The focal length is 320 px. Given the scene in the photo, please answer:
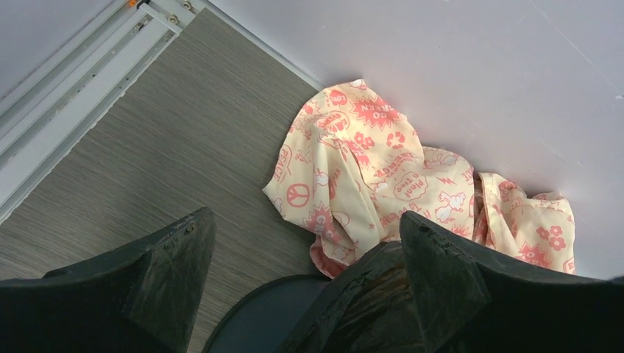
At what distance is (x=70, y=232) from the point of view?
0.29 metres

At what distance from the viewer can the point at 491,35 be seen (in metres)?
0.31

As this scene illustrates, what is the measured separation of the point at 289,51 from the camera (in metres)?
0.43

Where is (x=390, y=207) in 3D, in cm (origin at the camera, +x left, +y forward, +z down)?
(-9.0, 36.6, 3.3)

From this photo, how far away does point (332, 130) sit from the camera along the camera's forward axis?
41.3 centimetres

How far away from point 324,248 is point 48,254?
0.26 metres

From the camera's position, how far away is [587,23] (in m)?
0.27

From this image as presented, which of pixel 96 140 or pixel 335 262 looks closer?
pixel 96 140

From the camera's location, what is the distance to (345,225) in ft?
1.20

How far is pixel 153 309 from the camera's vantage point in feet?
0.30

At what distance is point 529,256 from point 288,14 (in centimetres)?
43.8

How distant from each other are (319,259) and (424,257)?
0.878ft

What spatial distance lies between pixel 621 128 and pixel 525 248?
0.567 ft

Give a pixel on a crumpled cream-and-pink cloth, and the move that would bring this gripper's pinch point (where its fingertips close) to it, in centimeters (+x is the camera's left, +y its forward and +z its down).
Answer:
[369, 162], offset (-7.7, 26.6, -3.8)

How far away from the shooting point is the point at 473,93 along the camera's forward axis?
369mm

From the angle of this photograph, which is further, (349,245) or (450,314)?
(349,245)

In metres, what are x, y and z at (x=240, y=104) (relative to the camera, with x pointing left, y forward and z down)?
(0.086, 0.386, -0.090)
